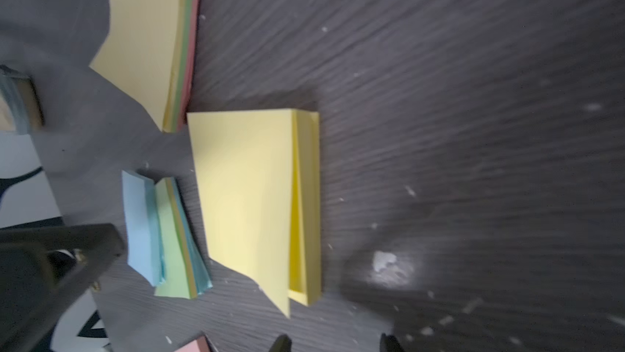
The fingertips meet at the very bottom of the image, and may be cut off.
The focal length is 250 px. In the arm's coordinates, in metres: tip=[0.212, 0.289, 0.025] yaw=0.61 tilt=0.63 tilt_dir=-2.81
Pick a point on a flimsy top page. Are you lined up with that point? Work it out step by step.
Flimsy top page: at (244, 196)
Going straight down, the gripper lands at: (359, 324)
Gap right in the picture ≈ -0.051 m
Gap up in the picture ≈ 0.049 m
Picture right, in the arm's axes = (cos(yaw), sin(yaw)) = (cos(0.61), sin(0.61)) = (0.820, 0.573)
Picture up, in the arm's axes = (-sin(yaw), cos(yaw)) = (-0.573, 0.820)
Move = gap right × picture right + gap up × picture up = -0.051 × (0.820, 0.573) + 0.049 × (-0.573, 0.820) = (-0.070, 0.011) m
Target = tip + move = (0.212, 0.289) + (-0.070, 0.011) = (0.142, 0.300) m
Distance to move = √((-0.070)² + 0.011²) = 0.071 m
Lined up (within 0.02 m)? 0.071 ≥ 0.02, so no
